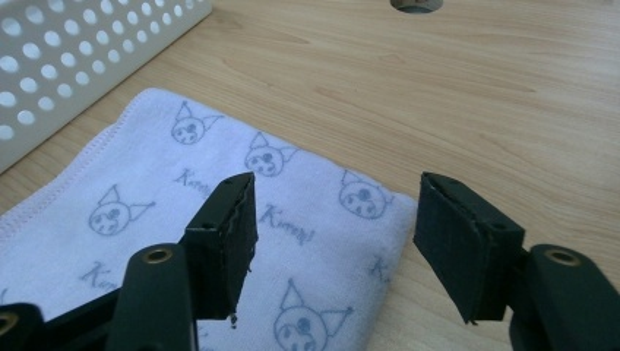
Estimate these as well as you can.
Input: What's the z-distance of the spot at pixel (280,24) from the camera? In cm, please.
Output: 29.6
Input: How far is the spot at pixel (231,285) from me, looking through this camera? In cm, please.
Output: 7.4
Input: Find the real distance, not the image one, between the spot at pixel (280,24) and the spot at pixel (281,151). In cm, please.
Output: 18.7
Input: Pick the farther one: the spot at pixel (284,261) or the spot at pixel (524,310).
Output: spot at pixel (284,261)
Input: Give the depth of the spot at pixel (367,224) relative to the camera. In cm, please.
Output: 13.7
Input: What distance is the spot at pixel (329,224) from the camera at? In cm, please.
Output: 13.8
